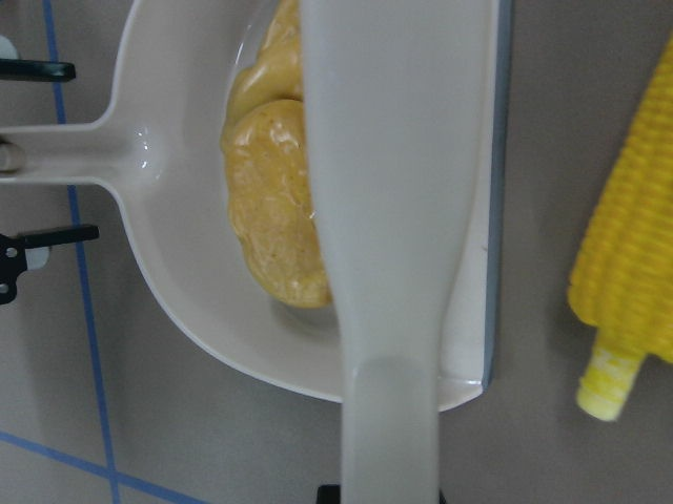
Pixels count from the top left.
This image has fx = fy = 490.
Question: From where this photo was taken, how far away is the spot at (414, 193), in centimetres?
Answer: ~9.7 cm.

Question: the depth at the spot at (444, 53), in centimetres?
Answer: ~9.3 cm.

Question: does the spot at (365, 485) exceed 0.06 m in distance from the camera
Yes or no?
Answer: Yes.

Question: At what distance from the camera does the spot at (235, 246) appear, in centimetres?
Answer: ~28.6 cm.

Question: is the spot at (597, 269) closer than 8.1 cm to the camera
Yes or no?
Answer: No.

